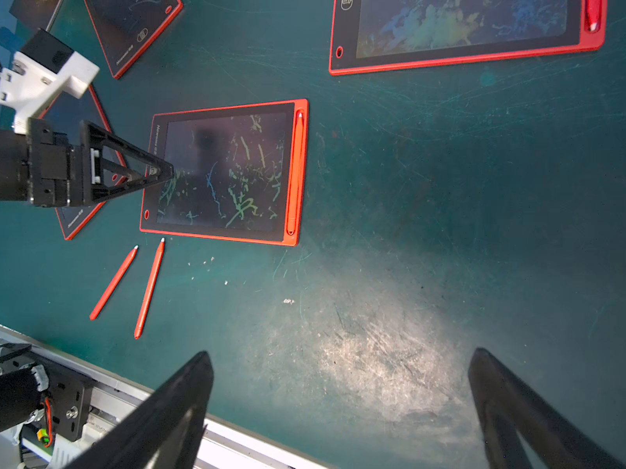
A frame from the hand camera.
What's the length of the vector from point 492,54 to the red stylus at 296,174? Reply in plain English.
About 8.0in, straight-line.
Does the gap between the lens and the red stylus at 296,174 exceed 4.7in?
Yes
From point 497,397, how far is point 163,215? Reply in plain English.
~14.5in
